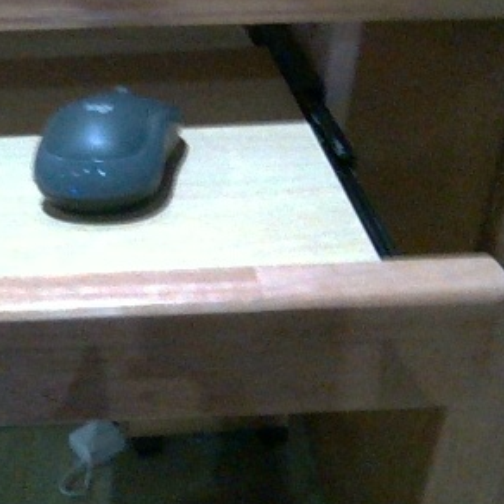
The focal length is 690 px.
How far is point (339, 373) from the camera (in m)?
0.219
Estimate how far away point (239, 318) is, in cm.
20.5
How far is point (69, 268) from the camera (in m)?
0.253
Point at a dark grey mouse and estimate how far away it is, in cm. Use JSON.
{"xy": [107, 144], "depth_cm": 27.6}
